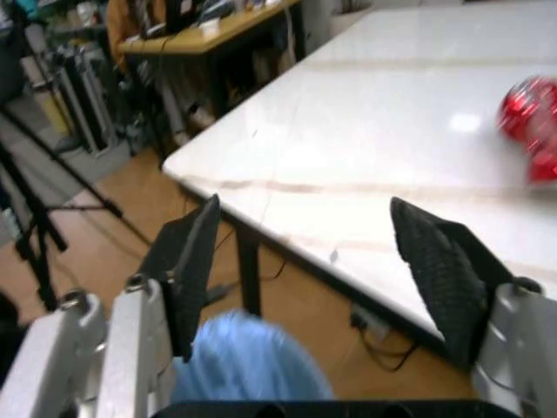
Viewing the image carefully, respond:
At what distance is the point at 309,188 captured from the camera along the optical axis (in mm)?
367

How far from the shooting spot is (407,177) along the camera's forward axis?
1.108 ft

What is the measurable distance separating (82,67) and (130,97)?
607 mm

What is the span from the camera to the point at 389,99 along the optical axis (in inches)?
18.93

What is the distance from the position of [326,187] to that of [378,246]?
0.101 metres

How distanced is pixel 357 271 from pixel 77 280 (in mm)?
1765

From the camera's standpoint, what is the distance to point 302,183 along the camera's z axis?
1.240ft

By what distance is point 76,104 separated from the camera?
8.055 ft

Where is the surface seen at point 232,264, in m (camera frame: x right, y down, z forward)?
(-0.219, 0.220, 1.457)

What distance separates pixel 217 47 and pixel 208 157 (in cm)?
103.5

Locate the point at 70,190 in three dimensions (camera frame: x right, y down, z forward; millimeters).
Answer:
(-1592, -99, 2161)

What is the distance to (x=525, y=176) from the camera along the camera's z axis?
29.7 cm

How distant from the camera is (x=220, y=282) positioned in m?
1.404

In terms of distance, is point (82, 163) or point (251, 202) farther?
point (82, 163)

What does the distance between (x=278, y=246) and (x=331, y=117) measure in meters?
0.239

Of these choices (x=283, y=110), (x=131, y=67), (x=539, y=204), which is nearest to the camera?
(x=539, y=204)

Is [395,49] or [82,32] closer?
[395,49]

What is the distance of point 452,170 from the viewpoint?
328 millimetres

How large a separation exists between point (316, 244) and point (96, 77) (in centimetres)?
280.3

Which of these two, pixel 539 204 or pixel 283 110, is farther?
pixel 283 110

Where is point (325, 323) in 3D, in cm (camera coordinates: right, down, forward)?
(20.7, 35.8, 115.5)

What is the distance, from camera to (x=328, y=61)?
686mm

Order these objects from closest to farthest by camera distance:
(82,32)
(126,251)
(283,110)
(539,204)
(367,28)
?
(539,204) < (283,110) < (367,28) < (126,251) < (82,32)
